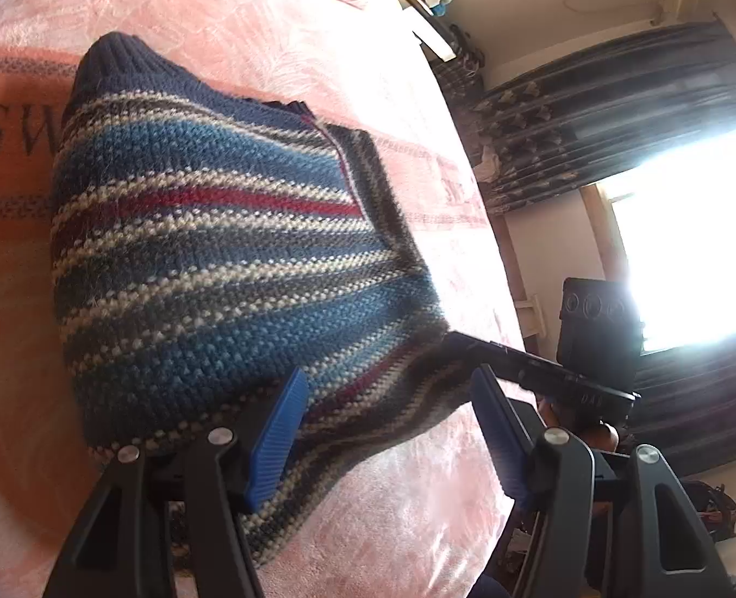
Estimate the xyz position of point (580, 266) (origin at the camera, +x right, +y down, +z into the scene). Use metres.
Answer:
(1.490, -0.223, 2.012)

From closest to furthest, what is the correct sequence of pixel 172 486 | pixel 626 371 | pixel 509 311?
1. pixel 172 486
2. pixel 626 371
3. pixel 509 311

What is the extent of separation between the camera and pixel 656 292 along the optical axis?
1768 mm

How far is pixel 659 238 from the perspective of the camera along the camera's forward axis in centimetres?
170.2

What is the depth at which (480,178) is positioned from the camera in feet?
6.773

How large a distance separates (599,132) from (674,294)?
1308 mm

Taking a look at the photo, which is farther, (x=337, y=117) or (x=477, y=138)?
(x=477, y=138)

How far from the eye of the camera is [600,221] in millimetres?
1891

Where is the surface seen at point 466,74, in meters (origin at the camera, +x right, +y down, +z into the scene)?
(0.616, -1.460, 1.754)

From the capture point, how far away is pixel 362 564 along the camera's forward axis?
8.11 inches

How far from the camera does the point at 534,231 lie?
2.173 meters

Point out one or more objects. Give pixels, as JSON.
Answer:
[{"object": "striped sweater", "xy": [214, 271]}]

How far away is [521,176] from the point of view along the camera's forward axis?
2.064 meters

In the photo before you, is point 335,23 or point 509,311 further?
point 509,311

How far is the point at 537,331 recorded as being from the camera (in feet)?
7.104

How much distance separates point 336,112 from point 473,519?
0.519 metres

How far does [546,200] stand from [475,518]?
7.536 ft

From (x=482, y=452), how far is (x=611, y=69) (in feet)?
8.814
